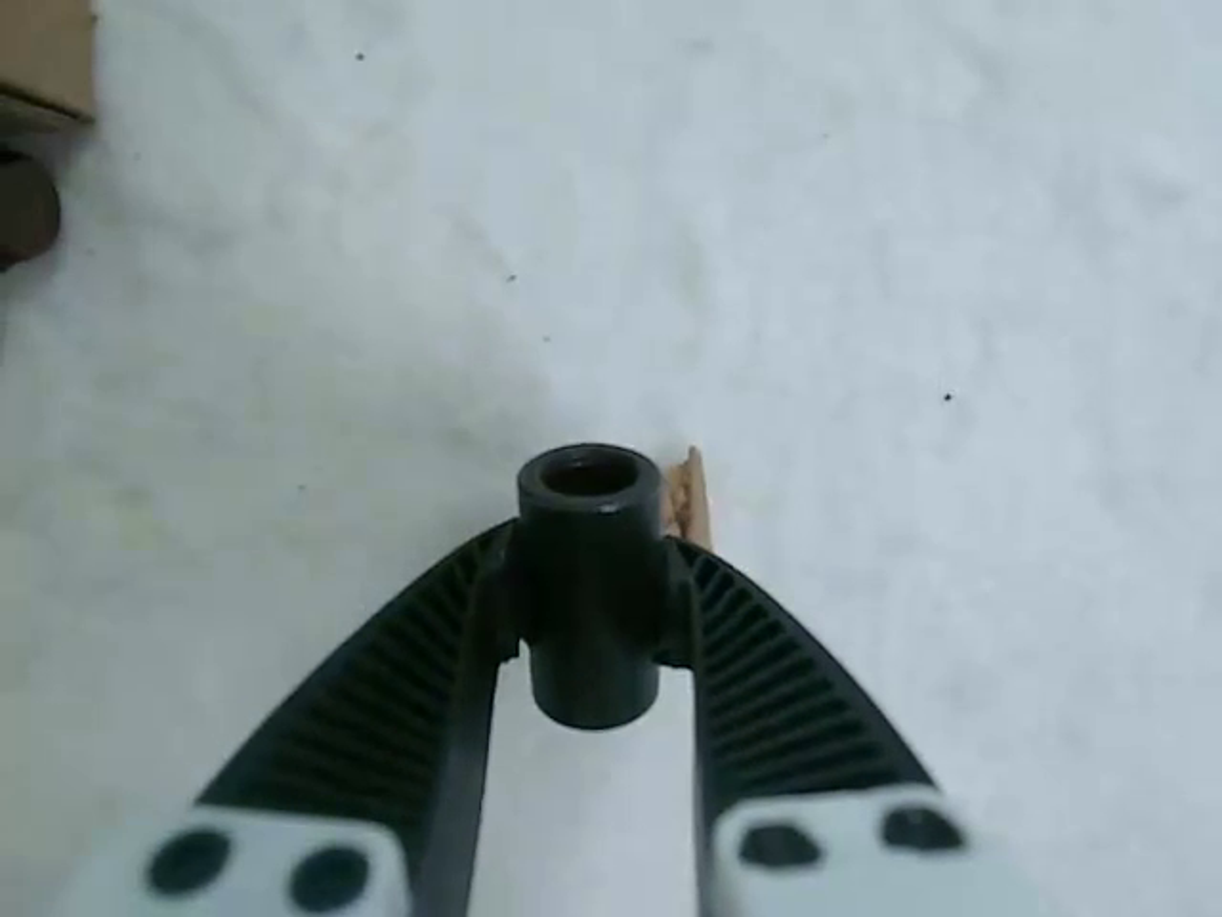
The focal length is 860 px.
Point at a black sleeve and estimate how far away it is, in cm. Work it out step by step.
Location: (590, 597)
Edges: (589, 444), (589, 730)
Size in the image = 730 − 444 = 286 px
Real size ≈ 4.1 cm
Distance from the camera = focal length × real size ÷ size in the image = 860 × 4.1 ÷ 286 = 12.3 cm
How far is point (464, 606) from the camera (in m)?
0.110
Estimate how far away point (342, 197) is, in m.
0.135
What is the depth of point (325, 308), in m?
0.137
